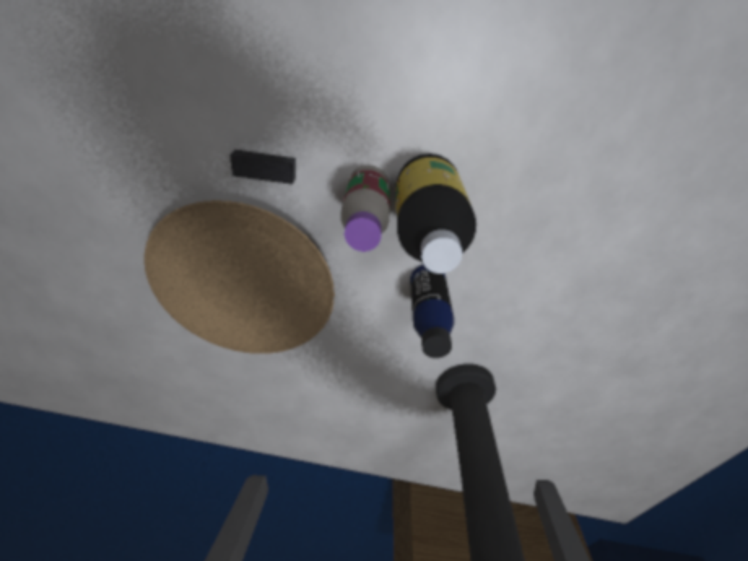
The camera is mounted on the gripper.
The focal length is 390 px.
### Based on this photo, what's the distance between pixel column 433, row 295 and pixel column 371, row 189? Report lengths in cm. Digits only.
12.8

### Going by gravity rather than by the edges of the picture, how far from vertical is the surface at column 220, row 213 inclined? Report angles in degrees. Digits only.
63

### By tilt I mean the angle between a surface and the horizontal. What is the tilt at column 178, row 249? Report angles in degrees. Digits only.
24

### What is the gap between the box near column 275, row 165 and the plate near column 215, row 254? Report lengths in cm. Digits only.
2.4

